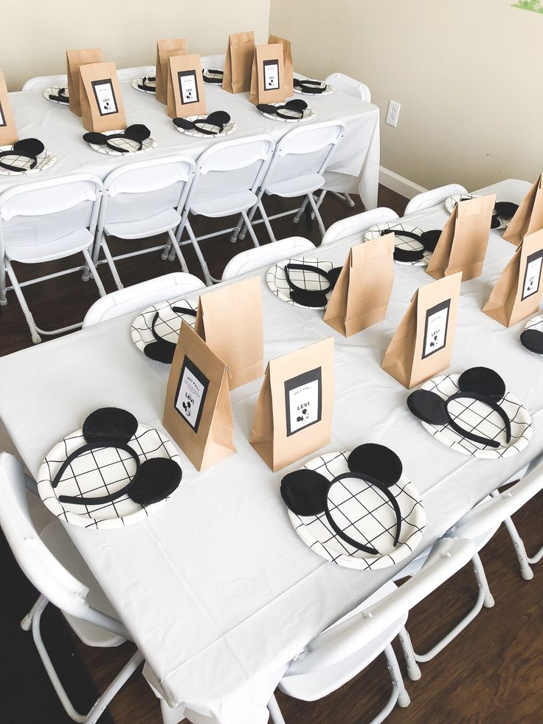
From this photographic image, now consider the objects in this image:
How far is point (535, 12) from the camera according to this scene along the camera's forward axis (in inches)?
133

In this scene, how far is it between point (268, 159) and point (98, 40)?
2.02m

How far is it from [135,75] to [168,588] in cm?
333

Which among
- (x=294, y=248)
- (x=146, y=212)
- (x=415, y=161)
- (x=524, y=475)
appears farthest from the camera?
(x=415, y=161)

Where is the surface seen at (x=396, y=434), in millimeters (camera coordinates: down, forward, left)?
(200, 1645, -345)

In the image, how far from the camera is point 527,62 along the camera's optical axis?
3.54 metres

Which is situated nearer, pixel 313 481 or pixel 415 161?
pixel 313 481

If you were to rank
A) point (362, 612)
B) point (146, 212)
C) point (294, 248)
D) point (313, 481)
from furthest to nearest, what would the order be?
point (146, 212)
point (294, 248)
point (313, 481)
point (362, 612)

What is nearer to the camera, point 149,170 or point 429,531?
point 429,531

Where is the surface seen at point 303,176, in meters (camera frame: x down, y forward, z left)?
(-1.10, 3.54, -0.19)

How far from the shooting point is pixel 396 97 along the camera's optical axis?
435 centimetres

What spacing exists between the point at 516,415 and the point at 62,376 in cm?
130

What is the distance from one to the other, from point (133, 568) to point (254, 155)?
2.33m

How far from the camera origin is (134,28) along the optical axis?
14.2 ft

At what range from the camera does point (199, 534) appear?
1.35 m

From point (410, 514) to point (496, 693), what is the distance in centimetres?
94

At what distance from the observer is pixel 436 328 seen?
1.77 metres

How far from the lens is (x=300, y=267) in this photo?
220cm

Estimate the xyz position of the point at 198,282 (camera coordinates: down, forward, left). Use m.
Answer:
(-0.28, 2.12, 0.26)

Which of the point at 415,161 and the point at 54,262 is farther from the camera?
the point at 415,161

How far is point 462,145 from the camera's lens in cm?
407

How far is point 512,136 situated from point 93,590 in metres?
3.61

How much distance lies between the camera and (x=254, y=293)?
1659mm
